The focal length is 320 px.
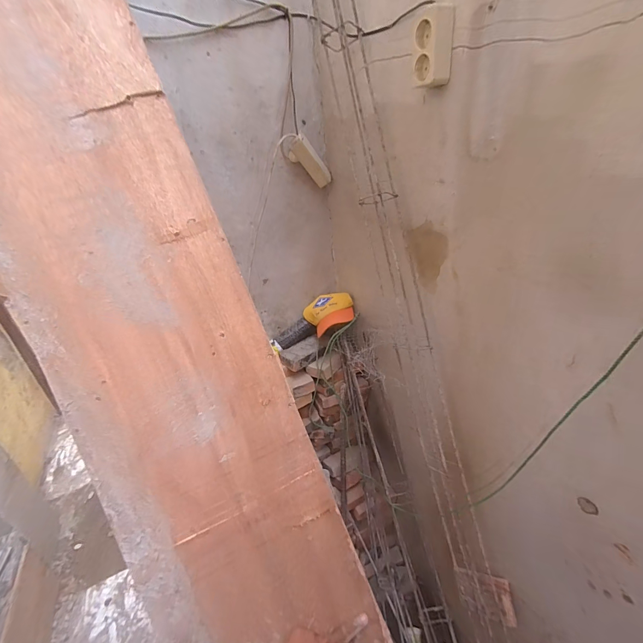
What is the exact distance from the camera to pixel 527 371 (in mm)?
617

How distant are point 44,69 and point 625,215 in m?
0.86

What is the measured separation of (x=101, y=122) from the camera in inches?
19.90

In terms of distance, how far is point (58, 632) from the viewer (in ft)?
4.47

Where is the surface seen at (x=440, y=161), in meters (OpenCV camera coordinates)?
(0.242, -0.324, 0.654)

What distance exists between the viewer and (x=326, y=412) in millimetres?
1107

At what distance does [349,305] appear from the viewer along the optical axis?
1.14 metres

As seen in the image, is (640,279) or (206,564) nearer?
(640,279)

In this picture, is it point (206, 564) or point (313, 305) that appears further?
point (313, 305)

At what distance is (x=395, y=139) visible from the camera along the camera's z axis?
0.73 meters

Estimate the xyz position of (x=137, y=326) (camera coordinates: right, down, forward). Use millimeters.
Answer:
(-281, 8, 493)

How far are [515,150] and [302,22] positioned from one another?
74.9 cm

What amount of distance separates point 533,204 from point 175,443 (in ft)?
2.24

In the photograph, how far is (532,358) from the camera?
0.60 meters

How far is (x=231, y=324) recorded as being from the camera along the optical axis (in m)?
0.53

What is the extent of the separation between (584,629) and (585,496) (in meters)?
0.36

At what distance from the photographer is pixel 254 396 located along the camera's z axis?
527mm

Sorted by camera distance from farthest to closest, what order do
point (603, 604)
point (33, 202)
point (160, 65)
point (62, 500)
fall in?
point (62, 500) > point (160, 65) > point (603, 604) > point (33, 202)

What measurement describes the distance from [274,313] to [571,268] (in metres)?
0.88

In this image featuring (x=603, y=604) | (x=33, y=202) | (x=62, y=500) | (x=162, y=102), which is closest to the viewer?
(x=33, y=202)

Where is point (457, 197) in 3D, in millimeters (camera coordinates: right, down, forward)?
(271, -247, 644)

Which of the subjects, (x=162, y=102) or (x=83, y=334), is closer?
(x=83, y=334)

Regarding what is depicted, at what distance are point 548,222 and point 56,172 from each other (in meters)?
0.76
